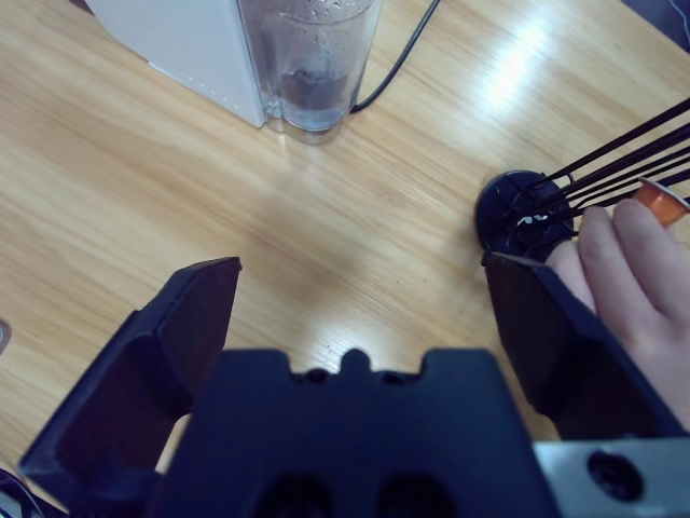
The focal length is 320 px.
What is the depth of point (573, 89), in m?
0.37
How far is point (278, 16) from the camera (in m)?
0.18
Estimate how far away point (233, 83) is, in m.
0.26
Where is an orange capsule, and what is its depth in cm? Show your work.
Location: (670, 207)
Endpoints: (650, 209), (669, 189)
Apparent span = √((669 − 650)² + (209 − 189)²) = 28 px
Physical span ≈ 1.6 cm
Depth = focal length × physical span / apparent span = 320 × 1.6 / 28 = 18.3 cm
